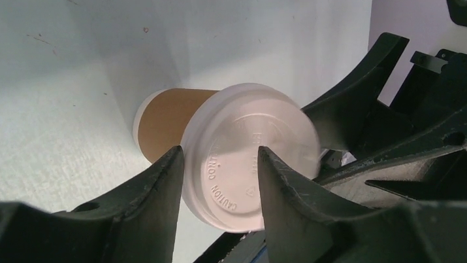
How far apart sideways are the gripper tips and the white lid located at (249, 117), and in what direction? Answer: Right 0.6in.
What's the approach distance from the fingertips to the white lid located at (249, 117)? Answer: About 0.6in.
